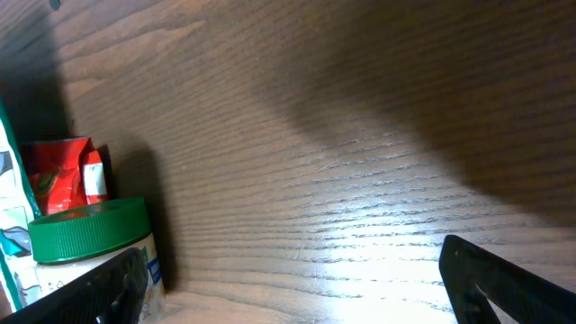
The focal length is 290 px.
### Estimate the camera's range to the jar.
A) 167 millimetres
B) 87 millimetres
A

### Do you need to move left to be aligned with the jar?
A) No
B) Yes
B

